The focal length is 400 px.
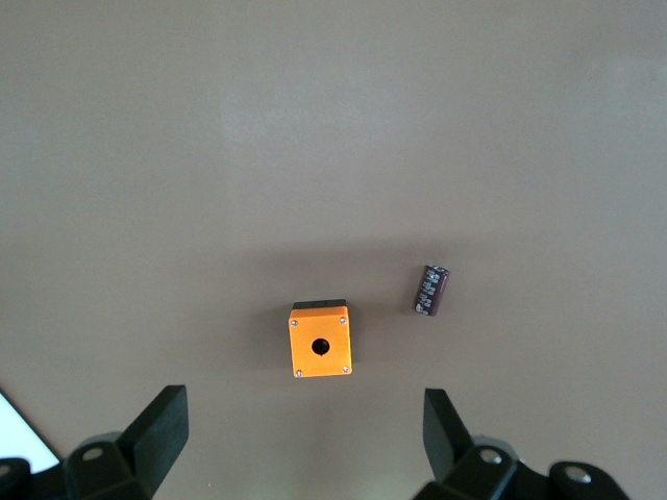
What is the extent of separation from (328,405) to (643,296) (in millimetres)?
460

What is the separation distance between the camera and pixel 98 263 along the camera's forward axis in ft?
1.730

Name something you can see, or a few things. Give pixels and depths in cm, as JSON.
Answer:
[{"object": "small black component", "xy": [433, 290], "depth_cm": 51.6}]

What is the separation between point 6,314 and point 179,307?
235 mm

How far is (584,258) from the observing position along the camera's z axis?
1.756 ft

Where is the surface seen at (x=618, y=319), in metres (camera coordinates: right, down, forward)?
(0.391, 0.094, 0.553)

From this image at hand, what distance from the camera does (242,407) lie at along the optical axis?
57.3 centimetres

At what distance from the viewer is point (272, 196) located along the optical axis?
0.513 m

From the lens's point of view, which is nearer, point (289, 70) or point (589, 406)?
point (289, 70)

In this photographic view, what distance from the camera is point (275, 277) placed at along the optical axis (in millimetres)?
534

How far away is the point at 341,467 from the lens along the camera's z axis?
595 mm

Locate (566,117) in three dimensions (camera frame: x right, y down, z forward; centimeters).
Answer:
(28.7, -16.8, 49.8)

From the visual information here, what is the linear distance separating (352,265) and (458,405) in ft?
0.850

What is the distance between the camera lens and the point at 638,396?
0.577 m

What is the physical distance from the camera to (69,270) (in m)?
0.529

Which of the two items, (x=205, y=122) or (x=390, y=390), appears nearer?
(x=205, y=122)

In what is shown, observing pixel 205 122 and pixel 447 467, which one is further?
pixel 205 122

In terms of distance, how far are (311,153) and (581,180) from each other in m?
0.347
